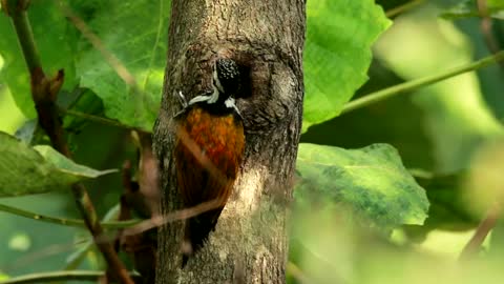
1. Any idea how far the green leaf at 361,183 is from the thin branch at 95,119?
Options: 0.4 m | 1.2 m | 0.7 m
0.4 m
